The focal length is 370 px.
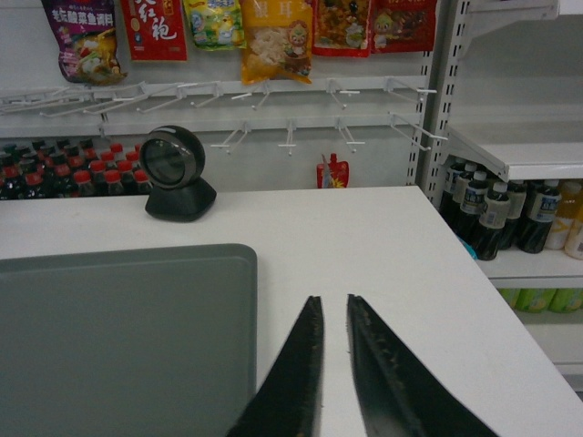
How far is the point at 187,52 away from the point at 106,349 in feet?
2.594

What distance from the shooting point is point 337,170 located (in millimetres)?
1053

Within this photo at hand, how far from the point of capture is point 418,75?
97.9 cm

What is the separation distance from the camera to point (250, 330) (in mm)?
350

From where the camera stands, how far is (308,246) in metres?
0.492

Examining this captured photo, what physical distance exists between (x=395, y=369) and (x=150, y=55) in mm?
1008

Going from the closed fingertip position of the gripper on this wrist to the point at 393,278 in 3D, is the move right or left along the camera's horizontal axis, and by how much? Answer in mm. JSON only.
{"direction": "right", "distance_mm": 105}

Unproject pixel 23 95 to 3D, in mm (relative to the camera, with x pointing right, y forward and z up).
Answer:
(-707, 942, 335)

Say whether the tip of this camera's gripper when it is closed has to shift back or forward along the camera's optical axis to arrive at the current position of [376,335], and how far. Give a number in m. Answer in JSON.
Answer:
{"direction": "back", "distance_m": 0.020}

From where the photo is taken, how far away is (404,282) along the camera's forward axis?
1.400 feet

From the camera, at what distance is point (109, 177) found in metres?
0.795

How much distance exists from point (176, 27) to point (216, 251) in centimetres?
66.5

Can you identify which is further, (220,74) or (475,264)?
(220,74)

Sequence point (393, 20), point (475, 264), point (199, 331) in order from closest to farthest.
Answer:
point (199, 331), point (475, 264), point (393, 20)

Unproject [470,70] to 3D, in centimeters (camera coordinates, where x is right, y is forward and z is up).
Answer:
(46.3, 97.7, 41.5)

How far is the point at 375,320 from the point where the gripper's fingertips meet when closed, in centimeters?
1.7

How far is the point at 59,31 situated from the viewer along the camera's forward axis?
33.90 inches

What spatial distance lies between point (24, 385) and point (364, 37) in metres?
0.928

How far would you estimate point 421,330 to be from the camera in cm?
36.2

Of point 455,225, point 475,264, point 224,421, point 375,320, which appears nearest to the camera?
point 375,320

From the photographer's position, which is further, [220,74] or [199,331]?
[220,74]

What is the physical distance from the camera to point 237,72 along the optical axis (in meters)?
0.948

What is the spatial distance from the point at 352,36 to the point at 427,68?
23.5cm

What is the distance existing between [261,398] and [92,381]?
0.320 metres

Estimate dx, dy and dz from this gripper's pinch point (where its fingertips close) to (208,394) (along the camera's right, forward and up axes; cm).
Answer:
(-8.2, 19.9, -11.7)

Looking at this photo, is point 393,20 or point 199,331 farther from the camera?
point 393,20

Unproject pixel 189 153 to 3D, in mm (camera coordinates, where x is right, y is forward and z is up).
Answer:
(-151, 515, 101)
